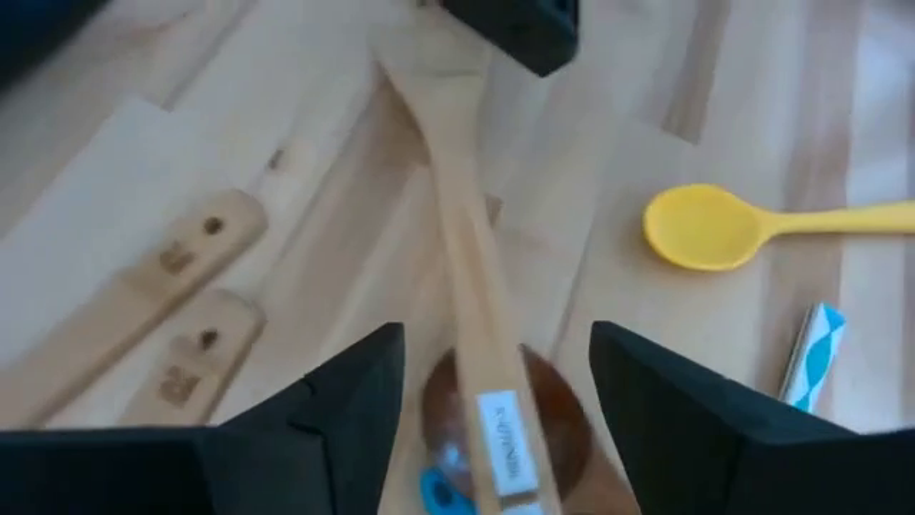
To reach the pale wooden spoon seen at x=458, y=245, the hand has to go left.
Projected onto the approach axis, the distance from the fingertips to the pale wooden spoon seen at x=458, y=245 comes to 10 cm.
